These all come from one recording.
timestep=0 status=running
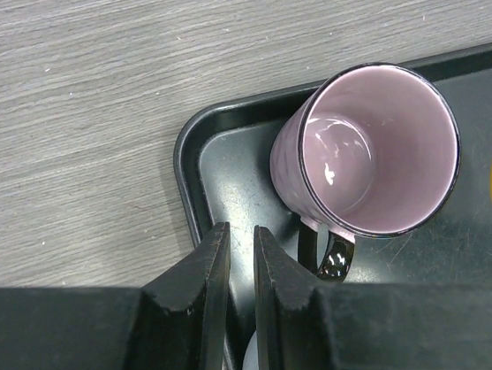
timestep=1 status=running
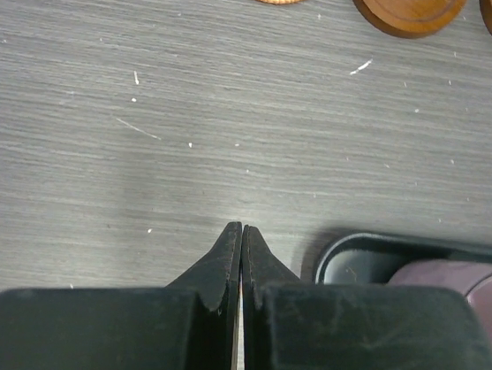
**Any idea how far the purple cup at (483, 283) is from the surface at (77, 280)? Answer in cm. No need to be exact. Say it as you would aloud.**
Twenty-seven centimetres.

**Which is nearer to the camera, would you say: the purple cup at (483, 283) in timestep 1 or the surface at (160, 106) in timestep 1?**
The purple cup at (483, 283) in timestep 1.

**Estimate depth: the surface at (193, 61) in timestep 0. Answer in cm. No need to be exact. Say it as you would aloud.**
Twenty-five centimetres.

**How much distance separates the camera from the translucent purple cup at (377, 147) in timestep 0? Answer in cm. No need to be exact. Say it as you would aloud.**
Twenty-five centimetres.

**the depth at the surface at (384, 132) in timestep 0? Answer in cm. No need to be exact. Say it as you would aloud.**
Twenty-three centimetres.

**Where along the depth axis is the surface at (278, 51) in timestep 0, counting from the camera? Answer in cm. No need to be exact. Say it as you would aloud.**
Twenty-six centimetres.

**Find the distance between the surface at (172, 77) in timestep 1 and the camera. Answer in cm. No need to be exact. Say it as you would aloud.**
Twenty-seven centimetres.

